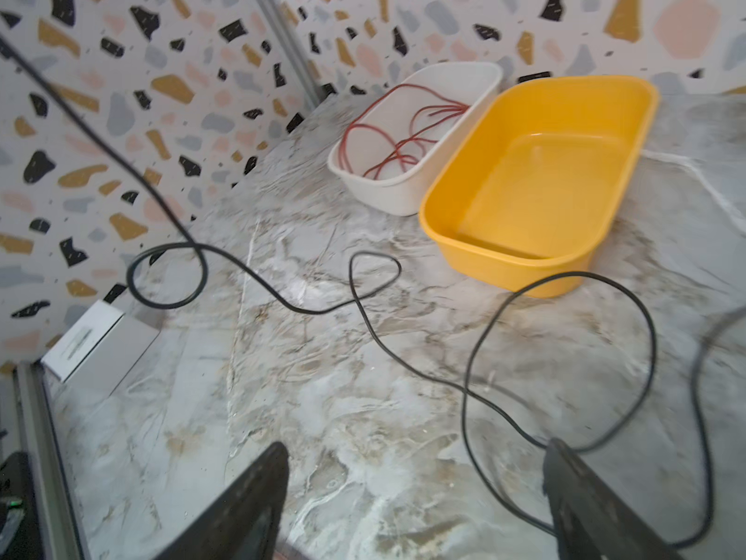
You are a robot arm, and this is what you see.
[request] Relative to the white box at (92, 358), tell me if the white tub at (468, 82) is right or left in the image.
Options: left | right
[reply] right
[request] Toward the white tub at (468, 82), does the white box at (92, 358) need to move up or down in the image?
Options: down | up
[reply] up
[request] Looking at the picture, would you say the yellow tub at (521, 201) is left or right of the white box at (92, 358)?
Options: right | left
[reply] right
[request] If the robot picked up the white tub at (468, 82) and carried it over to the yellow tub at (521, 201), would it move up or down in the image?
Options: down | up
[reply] down
